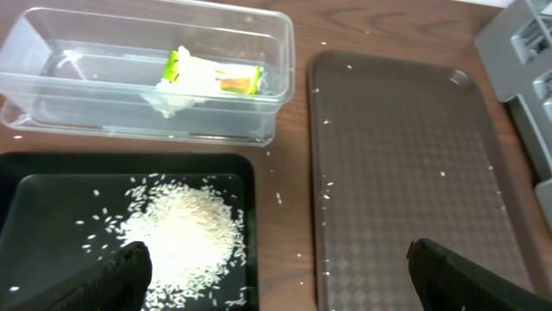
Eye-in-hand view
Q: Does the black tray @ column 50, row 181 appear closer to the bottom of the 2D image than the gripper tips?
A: no
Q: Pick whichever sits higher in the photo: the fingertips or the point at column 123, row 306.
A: the fingertips
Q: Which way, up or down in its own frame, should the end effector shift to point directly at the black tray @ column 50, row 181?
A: down
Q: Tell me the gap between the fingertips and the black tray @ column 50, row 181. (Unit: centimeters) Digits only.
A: 33.8
